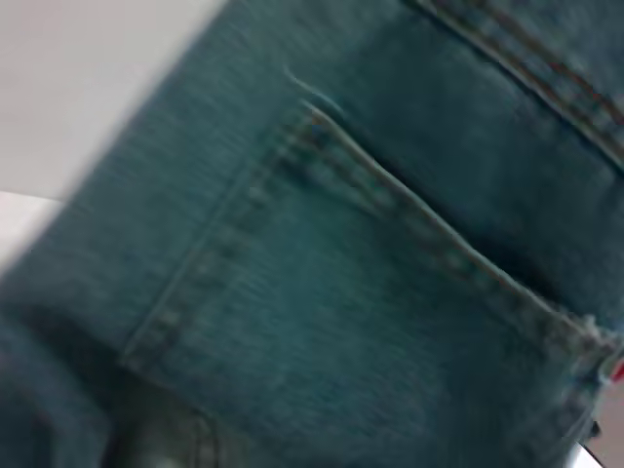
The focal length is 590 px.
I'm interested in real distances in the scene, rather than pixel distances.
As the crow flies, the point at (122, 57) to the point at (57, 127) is fifty-three millimetres.
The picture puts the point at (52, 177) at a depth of three hundred fifty-one millimetres.
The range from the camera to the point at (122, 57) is three hundred fifteen millimetres.
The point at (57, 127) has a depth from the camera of three hundred twenty-six millimetres.
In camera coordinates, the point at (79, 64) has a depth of three hundred six millimetres.
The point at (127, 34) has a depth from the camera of three hundred seven millimetres.
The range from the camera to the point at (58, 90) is three hundred eleven millimetres.
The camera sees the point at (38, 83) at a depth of three hundred two millimetres.
